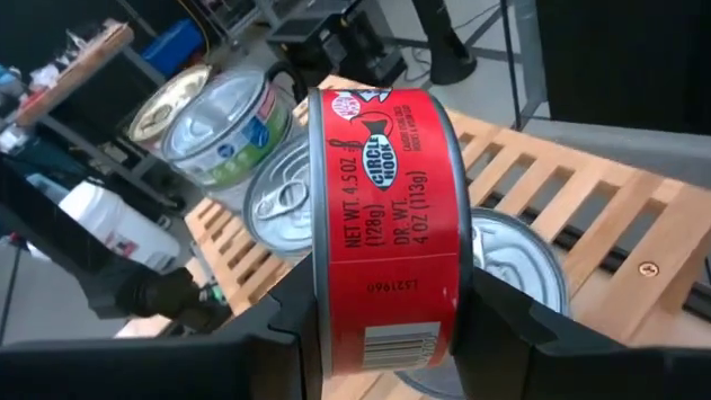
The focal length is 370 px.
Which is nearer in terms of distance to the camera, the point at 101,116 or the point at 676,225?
the point at 676,225

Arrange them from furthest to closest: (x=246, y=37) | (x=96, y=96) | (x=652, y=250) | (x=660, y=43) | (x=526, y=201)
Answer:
1. (x=246, y=37)
2. (x=96, y=96)
3. (x=660, y=43)
4. (x=526, y=201)
5. (x=652, y=250)

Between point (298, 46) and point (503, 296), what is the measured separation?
80.31 inches

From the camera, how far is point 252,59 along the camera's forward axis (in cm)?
315.1

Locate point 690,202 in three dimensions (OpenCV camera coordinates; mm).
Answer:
(178, 1, 190)

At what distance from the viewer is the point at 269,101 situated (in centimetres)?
22.7

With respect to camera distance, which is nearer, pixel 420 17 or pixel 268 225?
pixel 268 225

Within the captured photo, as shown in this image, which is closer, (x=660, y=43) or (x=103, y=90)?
(x=660, y=43)

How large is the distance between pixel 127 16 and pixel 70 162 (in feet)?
6.28

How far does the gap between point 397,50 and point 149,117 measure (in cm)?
196.7

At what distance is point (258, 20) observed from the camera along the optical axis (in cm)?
354.6

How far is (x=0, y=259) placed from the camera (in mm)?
3074

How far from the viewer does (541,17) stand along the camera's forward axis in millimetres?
1121

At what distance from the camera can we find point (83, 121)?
2.22 metres

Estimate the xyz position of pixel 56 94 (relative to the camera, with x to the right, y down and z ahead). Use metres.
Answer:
(-1.494, -0.529, 1.824)

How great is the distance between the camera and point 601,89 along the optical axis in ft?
3.82

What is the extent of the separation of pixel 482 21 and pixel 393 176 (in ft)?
7.44

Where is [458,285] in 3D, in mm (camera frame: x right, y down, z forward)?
(23, 19, 80)

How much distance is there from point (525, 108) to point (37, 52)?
3.56 metres

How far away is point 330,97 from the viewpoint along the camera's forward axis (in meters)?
0.09

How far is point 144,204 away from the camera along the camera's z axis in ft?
7.55

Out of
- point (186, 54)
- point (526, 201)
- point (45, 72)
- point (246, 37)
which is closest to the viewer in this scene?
point (526, 201)

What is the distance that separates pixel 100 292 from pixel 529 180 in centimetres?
47.5
